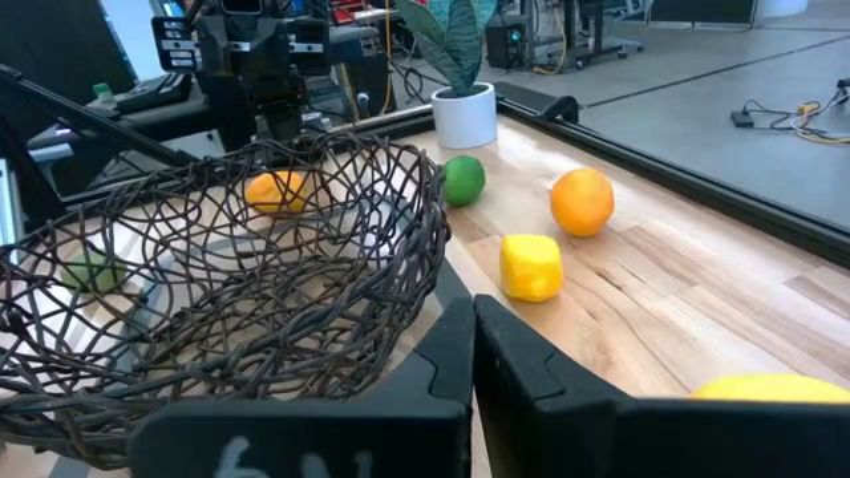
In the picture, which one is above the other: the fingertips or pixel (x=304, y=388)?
the fingertips
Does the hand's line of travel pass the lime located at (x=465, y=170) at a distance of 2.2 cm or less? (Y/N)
N
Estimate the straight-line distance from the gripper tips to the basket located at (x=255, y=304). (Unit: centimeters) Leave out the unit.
30.3
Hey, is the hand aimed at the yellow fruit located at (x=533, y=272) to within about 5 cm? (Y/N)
N
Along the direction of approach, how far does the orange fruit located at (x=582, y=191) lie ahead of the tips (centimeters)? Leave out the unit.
26.5
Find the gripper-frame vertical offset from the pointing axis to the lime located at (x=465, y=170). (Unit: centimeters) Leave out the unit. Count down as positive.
3.3
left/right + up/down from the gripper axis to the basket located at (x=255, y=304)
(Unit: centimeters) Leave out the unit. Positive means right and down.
[-15.8, 12.2]
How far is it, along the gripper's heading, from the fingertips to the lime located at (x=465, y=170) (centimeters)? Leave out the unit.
35.8
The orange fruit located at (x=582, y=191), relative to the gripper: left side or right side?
right
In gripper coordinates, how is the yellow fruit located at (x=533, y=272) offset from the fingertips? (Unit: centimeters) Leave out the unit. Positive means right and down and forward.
[6.3, 7.3, 18.5]
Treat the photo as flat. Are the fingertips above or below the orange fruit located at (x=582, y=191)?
below
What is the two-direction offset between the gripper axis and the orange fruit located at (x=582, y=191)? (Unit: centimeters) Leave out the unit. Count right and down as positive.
[12.0, 3.3]
